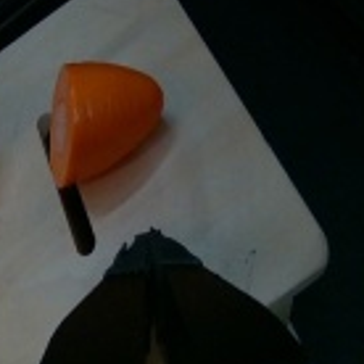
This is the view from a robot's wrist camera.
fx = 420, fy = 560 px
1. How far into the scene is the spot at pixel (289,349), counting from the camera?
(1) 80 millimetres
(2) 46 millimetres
1
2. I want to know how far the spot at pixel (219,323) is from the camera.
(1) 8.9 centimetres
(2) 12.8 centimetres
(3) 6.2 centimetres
1
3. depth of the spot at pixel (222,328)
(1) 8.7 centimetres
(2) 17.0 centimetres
1
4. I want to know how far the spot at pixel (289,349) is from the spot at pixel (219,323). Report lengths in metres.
0.015 metres.
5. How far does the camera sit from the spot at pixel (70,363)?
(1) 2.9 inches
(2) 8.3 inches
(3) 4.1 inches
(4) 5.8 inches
1
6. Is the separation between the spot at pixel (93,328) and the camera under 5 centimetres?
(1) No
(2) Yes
1
